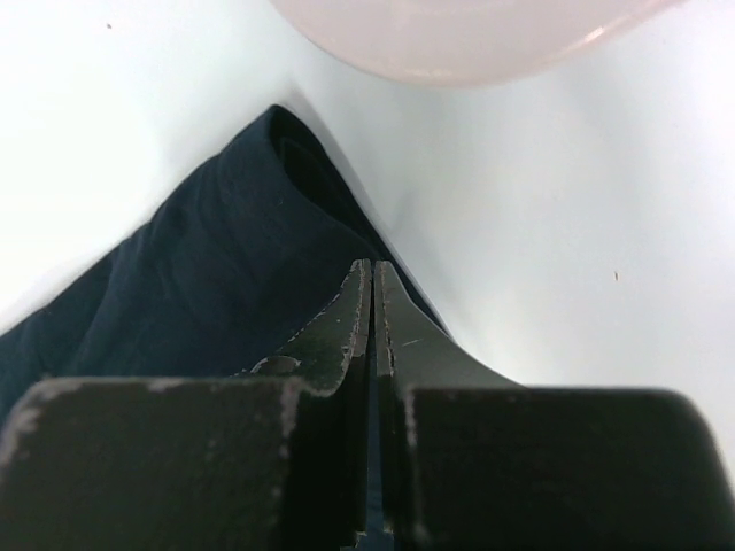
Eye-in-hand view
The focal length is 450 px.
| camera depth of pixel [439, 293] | 18 cm |
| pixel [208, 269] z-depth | 21 cm |
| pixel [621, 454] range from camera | 3 cm |
